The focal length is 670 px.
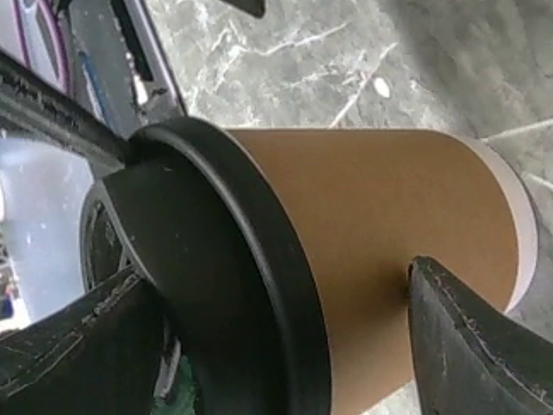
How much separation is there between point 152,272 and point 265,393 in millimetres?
33

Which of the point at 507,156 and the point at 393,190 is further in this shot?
the point at 507,156

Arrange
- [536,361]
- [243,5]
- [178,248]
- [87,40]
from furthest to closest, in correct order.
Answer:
[87,40] → [243,5] → [178,248] → [536,361]

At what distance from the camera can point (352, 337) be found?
0.14 metres

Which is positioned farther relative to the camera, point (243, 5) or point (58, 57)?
point (58, 57)

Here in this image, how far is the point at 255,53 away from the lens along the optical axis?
11.61 inches

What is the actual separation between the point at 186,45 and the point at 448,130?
18.1 cm

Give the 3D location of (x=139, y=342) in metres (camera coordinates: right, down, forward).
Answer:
(-0.025, 0.025, 0.126)

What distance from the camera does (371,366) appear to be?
144mm

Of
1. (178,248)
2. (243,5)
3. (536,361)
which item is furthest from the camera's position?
(243,5)

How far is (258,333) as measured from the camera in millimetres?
131

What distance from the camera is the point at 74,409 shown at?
0.308 ft

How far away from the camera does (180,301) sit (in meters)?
0.13

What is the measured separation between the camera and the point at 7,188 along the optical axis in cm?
77.1

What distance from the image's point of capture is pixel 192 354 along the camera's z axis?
0.420 ft

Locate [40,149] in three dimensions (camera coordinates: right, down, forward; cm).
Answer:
(-21.3, -5.3, 61.5)

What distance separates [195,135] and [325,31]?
0.12 meters

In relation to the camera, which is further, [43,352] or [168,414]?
[168,414]

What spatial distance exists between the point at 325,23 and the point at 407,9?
1.73 inches

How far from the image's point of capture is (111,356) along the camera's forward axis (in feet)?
0.36

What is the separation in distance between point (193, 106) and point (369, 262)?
228 millimetres

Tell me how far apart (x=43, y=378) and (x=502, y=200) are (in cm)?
13.2

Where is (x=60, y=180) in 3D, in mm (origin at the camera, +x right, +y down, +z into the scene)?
(-182, -23, 577)
